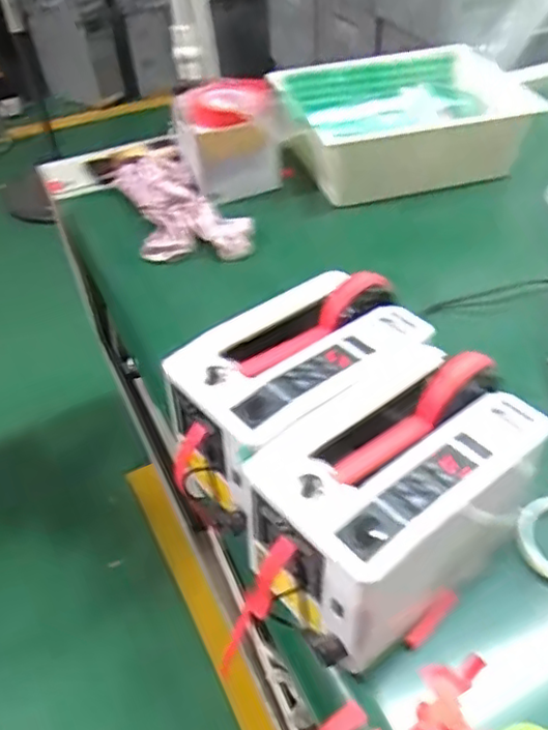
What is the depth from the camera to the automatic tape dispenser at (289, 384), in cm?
61.8
